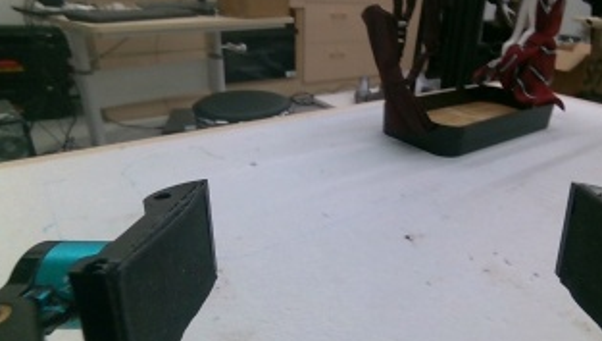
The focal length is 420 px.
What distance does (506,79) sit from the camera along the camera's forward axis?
46.2 centimetres

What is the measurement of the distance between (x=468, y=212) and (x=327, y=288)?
0.128 m

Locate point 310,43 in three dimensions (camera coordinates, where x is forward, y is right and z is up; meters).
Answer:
(2.910, 0.073, 0.872)

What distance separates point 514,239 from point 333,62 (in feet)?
9.593

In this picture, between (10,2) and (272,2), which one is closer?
(272,2)

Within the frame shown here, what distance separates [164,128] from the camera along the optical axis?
2.322m

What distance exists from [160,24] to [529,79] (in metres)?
1.180

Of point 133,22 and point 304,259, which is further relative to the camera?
point 133,22

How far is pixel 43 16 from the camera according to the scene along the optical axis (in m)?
1.409

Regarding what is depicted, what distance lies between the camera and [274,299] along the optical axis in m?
0.206

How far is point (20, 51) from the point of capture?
2221 millimetres

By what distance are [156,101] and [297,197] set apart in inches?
90.16

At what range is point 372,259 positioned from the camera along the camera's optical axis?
9.28 inches

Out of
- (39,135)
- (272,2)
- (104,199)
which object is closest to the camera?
(104,199)

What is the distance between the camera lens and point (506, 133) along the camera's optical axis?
1.358ft

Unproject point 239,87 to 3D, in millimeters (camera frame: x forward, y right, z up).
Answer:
(2798, -393, 537)

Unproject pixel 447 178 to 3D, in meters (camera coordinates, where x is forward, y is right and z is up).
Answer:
(0.336, 0.121, -0.006)

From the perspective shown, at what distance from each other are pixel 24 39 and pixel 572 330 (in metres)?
2.612

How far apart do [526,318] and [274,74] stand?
282.0cm

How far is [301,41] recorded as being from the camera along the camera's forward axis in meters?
2.874

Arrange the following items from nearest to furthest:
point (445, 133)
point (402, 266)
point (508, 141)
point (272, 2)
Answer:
point (402, 266)
point (445, 133)
point (508, 141)
point (272, 2)

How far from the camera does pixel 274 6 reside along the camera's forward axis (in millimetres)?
1665

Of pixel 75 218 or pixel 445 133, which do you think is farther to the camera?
pixel 445 133
